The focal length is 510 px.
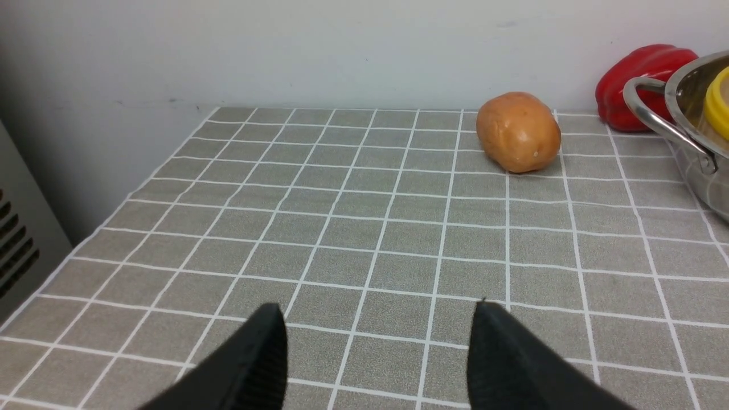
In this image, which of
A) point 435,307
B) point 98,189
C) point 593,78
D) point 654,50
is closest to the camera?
point 435,307

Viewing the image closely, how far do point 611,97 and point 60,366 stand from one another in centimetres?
49.2

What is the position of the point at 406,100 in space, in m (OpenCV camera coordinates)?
(0.046, -0.126, 0.583)

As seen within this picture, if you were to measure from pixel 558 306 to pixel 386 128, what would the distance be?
0.278 m

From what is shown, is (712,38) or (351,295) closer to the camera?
(351,295)

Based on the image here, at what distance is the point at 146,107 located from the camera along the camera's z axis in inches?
25.35

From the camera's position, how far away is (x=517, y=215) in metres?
0.401

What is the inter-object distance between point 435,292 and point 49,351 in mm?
247

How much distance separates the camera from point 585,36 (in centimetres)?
51.1

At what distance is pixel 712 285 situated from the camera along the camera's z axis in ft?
1.076

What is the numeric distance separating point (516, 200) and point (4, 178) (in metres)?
0.511

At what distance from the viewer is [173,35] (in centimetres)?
57.8

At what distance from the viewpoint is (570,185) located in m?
0.429

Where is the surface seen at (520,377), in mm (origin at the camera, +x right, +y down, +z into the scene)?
(26, 28, 86)

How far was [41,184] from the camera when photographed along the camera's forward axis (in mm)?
759

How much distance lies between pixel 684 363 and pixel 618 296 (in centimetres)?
5.4

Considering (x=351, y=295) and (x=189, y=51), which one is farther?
(x=189, y=51)

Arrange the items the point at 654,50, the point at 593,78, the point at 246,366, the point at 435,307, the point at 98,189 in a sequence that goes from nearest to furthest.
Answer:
1. the point at 246,366
2. the point at 435,307
3. the point at 654,50
4. the point at 593,78
5. the point at 98,189

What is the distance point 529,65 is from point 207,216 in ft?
1.171

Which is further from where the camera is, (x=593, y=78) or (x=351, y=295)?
(x=593, y=78)

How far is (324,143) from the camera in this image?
52.3 centimetres

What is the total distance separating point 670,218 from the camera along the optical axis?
0.384 meters

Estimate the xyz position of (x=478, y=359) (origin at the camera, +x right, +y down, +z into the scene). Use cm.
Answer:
(2.4, 3.1, 11.0)
